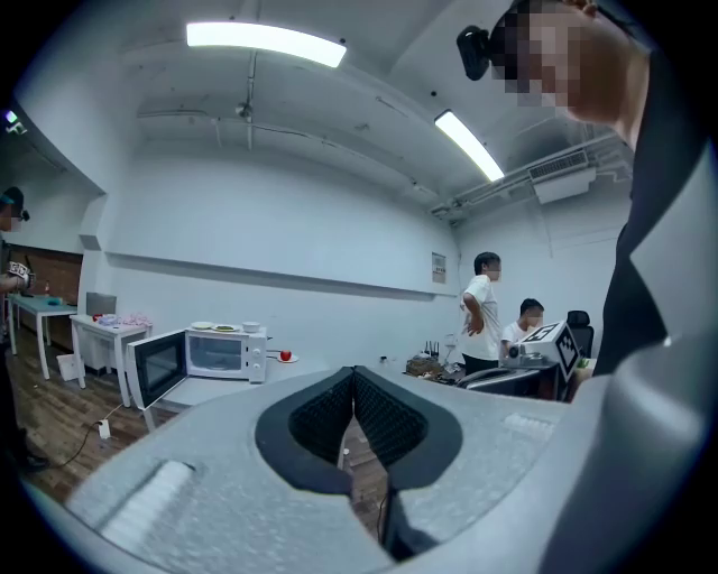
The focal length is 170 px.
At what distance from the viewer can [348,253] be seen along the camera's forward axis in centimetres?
216.2

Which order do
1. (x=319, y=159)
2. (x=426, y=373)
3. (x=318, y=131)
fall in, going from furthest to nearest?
1. (x=426, y=373)
2. (x=319, y=159)
3. (x=318, y=131)

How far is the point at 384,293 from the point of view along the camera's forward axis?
2509 mm

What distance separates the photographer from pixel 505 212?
241.5cm

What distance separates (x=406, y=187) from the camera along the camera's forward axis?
2470 millimetres

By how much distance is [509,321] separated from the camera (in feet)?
7.639

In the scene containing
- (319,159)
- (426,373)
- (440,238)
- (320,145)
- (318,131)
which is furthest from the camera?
(440,238)

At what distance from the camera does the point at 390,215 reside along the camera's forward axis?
8.308 feet

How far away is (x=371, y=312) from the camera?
2399 mm

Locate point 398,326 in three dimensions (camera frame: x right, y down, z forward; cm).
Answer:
(64.8, 66.1, 260.1)

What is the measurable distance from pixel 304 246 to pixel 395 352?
2.062m

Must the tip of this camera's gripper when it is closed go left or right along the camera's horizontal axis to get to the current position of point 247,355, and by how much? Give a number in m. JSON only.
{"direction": "left", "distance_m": 0.568}

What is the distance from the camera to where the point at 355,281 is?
2183 mm

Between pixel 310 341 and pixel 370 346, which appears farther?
pixel 370 346

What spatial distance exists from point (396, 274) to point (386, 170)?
5.095ft

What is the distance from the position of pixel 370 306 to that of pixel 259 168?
2355 mm

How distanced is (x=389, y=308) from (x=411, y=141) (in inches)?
94.65

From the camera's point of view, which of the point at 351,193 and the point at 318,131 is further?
the point at 351,193

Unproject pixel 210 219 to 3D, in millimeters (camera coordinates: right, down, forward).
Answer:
(-1610, -724, 1437)

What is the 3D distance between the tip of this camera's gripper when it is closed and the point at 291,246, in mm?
1962

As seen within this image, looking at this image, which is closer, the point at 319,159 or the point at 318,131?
the point at 318,131

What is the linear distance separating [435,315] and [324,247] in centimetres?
235.4

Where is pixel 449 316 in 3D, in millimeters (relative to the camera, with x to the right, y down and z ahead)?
(1869, 646, 3192)

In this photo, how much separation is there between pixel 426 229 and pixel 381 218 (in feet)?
3.316

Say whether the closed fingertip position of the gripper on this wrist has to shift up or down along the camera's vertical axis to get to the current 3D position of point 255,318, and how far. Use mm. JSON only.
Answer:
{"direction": "down", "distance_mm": 330}

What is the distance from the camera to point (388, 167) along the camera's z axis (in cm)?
202.5

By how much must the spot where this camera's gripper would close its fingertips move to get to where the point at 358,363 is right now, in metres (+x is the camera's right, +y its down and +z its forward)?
(0.000, 1.057, 2.150)
